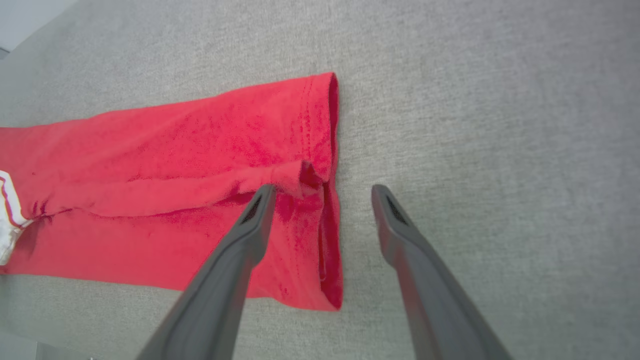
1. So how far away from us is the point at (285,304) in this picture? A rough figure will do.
The camera is 15 cm from the point at (285,304).
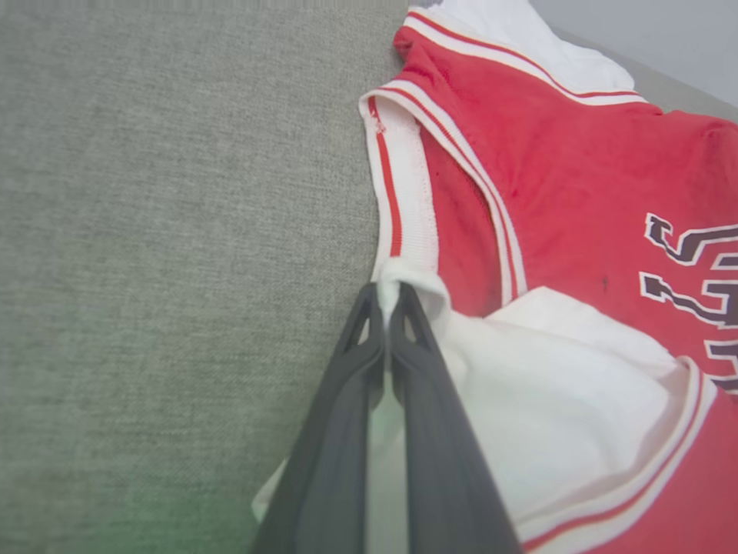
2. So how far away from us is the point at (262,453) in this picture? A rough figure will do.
The camera is 10 cm from the point at (262,453).
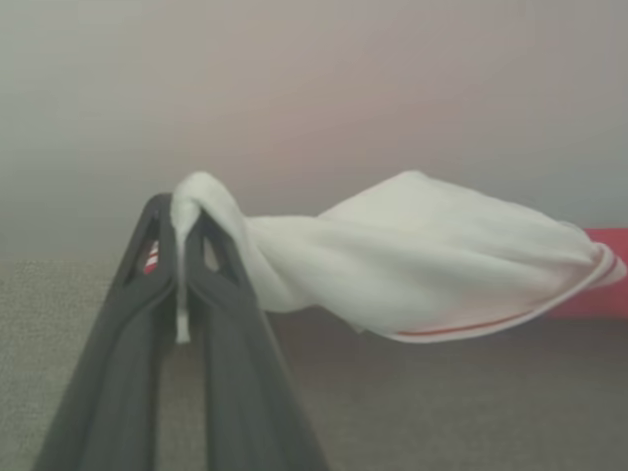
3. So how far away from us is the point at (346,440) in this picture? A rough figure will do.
The camera is 22 cm from the point at (346,440).
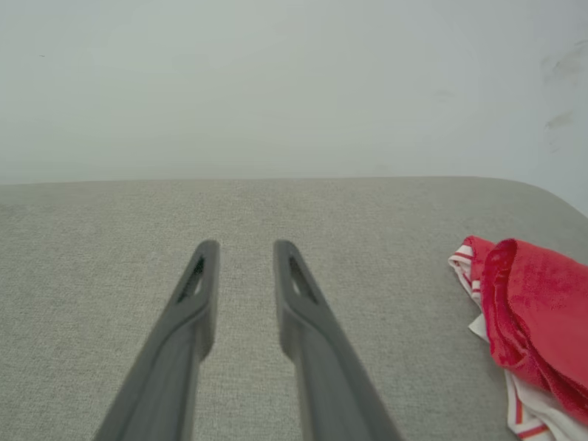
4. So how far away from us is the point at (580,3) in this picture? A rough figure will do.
The camera is 55 cm from the point at (580,3).
